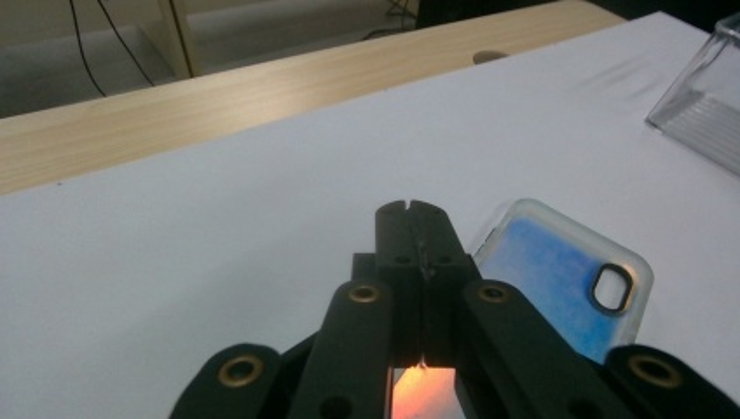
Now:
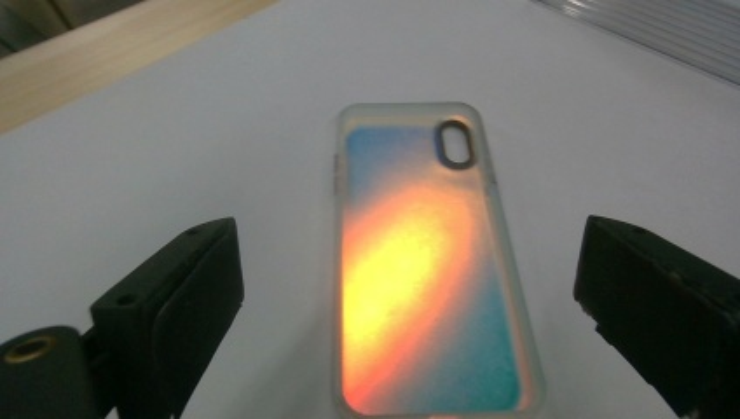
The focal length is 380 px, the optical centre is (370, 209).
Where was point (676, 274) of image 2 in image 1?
on the gripper
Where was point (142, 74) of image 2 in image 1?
[287, 120]
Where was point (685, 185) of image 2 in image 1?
out of view
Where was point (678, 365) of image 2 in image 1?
on the gripper
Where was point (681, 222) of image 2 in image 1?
out of view
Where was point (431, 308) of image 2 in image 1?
out of view
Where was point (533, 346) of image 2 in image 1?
out of view
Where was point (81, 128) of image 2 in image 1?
[229, 157]
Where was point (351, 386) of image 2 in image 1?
out of view
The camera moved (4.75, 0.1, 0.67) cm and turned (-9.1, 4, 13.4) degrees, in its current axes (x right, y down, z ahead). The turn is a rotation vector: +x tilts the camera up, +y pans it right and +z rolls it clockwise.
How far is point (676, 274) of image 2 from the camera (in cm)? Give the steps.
In image 1: it moves with the camera, so can't triangulate
Estimated depth ≈ 6.6 cm
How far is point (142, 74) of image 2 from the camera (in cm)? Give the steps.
In image 1: (287, 120)
Lens distortion: small
Corrected for the turn = (287, 120) rotated by (9.1, -4, -13.4) degrees = (227, 78)
Disparity in x = 227 - 142 = 85 px
Pixels from centre = 227 - 370 = -143 px
Depth = (focal length × move right - pixels from centre × move ahead) / disparity = (380 × 4.75 - (-143) × 0.67) / 85 = (1805 - (-95.81)) / 85 = 1900.81 / 85 = 22.4 cm
